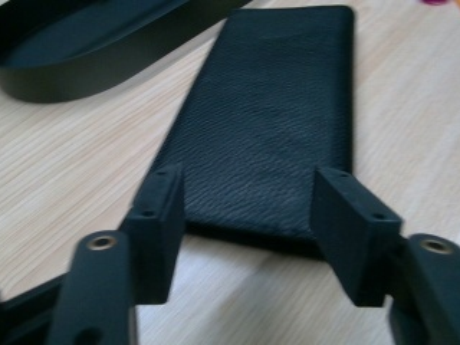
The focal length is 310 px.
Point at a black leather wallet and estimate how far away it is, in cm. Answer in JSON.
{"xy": [262, 127], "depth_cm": 16.4}
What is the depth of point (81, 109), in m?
0.218
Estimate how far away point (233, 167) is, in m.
0.151
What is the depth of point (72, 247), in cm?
15.1
